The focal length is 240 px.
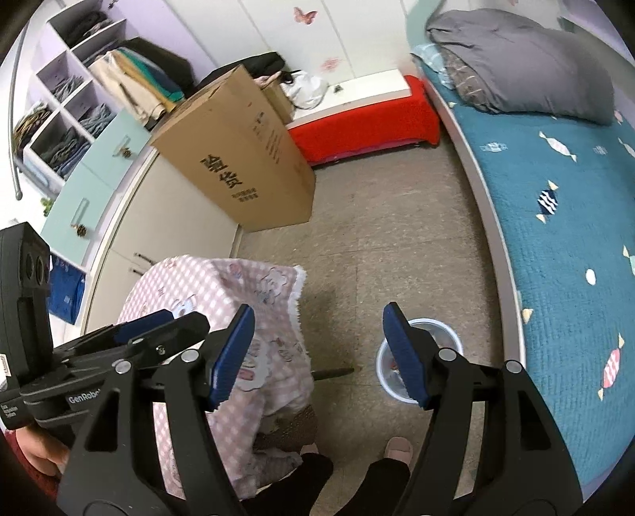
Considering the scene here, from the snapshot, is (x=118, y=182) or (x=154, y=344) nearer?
(x=154, y=344)

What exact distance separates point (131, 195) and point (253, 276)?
747 mm

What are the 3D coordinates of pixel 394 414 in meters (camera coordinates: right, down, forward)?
(0.278, 0.631, 0.720)

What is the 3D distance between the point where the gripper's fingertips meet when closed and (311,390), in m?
0.374

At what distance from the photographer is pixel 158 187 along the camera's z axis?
3.035 feet

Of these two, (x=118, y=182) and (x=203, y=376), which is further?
(x=118, y=182)

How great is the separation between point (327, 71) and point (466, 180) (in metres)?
1.004

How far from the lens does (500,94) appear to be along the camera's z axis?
1.805 feet

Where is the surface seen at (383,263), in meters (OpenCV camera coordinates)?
(0.281, 0.079, 1.043)

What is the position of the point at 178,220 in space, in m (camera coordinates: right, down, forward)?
(-0.679, -0.118, 1.038)

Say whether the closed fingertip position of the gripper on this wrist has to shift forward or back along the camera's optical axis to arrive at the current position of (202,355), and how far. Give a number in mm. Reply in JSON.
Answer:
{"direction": "back", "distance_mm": 57}

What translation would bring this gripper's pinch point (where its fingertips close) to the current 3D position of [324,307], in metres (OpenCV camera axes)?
(0.020, 0.238, 0.924)

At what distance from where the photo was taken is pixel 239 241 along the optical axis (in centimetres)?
145.4

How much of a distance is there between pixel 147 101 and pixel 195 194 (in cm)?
58.3

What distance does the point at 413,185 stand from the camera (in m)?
1.167

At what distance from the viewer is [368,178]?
4.287 ft

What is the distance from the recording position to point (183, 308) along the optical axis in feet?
1.318

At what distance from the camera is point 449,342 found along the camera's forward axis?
603mm

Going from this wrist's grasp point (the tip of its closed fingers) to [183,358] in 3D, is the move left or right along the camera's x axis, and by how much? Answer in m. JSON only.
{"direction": "left", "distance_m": 0.048}

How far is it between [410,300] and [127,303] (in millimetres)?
989

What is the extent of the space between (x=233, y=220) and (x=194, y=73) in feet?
3.270

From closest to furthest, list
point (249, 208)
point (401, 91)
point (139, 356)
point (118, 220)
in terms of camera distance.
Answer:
point (139, 356) < point (118, 220) < point (401, 91) < point (249, 208)

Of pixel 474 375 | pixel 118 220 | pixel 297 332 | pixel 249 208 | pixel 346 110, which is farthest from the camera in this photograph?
pixel 249 208

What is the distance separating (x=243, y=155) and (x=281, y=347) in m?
0.822

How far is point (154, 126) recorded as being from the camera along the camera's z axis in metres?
0.961

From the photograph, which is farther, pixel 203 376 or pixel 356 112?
pixel 356 112

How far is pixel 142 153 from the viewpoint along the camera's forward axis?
2.988ft
